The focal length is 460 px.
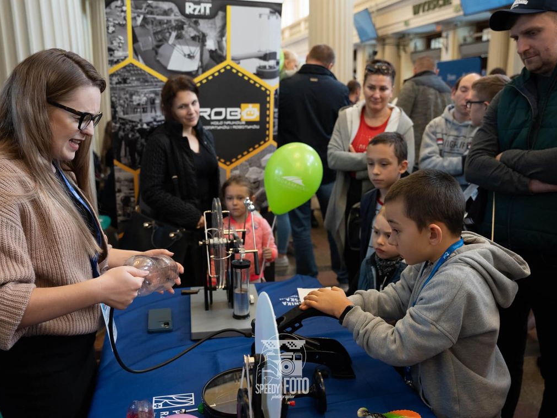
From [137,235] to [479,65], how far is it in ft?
15.1

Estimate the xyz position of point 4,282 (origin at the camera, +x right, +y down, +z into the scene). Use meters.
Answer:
(-0.58, 0.16, 0.97)

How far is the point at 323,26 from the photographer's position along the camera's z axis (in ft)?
19.7

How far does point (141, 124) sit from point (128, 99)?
0.19m

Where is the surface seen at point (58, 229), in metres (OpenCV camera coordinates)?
(-0.52, 0.05, 1.10)

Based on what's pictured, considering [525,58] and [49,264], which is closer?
[49,264]

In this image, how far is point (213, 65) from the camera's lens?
3.37 m

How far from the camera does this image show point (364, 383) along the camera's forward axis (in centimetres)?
123

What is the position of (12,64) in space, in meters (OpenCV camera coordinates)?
(-1.26, -0.69, 2.19)

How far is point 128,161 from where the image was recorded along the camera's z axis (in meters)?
3.34

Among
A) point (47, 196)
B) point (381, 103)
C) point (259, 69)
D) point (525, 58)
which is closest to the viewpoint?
point (47, 196)

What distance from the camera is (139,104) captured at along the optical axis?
3.26 m

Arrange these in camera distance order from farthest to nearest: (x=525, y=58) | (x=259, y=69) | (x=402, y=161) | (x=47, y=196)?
(x=259, y=69), (x=402, y=161), (x=525, y=58), (x=47, y=196)

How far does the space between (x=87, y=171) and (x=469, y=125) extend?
2306mm

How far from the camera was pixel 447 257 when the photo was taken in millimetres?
1248

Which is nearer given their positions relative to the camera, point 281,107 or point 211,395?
point 211,395

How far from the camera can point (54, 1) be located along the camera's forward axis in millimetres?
2350

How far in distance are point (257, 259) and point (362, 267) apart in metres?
0.64

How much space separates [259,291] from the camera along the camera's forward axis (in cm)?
191

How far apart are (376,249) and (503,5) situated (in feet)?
25.9

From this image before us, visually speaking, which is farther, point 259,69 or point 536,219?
point 259,69

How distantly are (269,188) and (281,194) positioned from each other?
12cm

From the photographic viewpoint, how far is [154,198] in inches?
106
